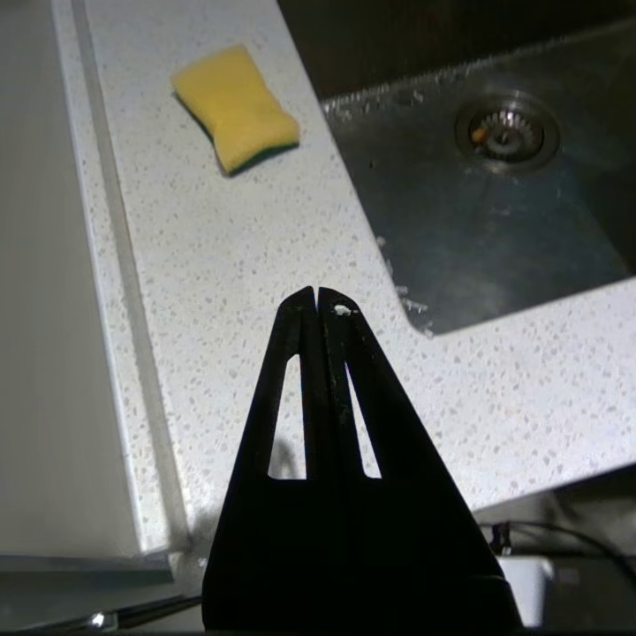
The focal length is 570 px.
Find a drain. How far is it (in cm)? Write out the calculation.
Pixel: (507, 135)
Opposite edges: (455, 136), (557, 127)
Size in pixels = √((557 - 455)² + (136 - 127)²) = 102 px
Actual size ≈ 11.6 cm
Distance from the camera = focal length · actual size / size in pixels = 570 · 11.6 / 102 = 64.8 cm
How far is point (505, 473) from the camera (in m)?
0.308
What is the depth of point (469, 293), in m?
0.601
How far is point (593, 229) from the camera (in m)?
0.610
